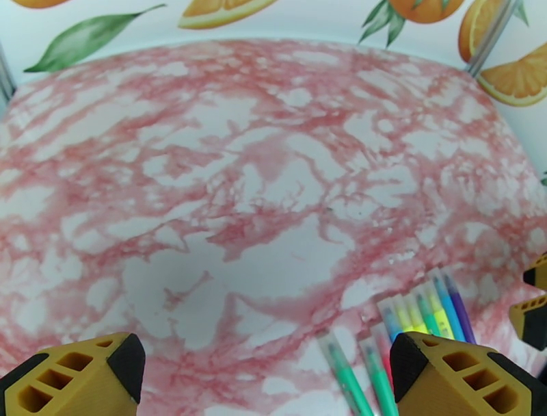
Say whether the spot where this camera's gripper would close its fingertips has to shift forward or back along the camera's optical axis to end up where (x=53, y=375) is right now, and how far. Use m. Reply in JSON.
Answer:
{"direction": "back", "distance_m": 0.035}

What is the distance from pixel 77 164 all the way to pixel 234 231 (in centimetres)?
20.7

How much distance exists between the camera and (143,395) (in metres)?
0.19

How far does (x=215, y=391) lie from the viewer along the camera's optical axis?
0.20m

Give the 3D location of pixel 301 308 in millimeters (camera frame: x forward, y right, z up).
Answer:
(251, 31, -86)

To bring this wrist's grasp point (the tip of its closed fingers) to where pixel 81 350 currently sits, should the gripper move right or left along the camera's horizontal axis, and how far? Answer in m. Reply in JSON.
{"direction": "left", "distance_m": 0.061}

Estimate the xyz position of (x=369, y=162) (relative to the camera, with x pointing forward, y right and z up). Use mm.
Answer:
(343, 127, 61)

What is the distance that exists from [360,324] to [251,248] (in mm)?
127

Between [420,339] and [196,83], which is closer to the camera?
[420,339]

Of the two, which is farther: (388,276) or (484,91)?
(484,91)

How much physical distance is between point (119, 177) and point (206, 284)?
0.495ft

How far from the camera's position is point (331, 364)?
227 mm

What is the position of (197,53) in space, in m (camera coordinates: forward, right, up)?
(0.403, -0.111, 0.252)

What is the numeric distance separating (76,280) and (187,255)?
0.12 metres

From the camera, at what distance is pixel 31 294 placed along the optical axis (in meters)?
0.21

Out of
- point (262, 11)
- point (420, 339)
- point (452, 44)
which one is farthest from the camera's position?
point (452, 44)

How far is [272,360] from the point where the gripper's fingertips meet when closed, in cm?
15.6

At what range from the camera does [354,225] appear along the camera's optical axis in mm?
298

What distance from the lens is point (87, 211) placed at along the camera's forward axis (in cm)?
26.1

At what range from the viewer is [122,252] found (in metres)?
0.25

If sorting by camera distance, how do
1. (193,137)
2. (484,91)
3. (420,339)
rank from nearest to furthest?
1. (420,339)
2. (193,137)
3. (484,91)

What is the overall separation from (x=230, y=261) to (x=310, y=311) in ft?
0.28

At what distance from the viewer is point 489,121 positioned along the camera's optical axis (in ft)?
1.57

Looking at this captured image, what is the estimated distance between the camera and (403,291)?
271mm

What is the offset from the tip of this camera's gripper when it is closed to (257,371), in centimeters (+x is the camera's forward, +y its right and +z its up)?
(12.8, -1.1, -8.7)

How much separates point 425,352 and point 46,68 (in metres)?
0.64

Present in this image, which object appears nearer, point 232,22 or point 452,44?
point 232,22
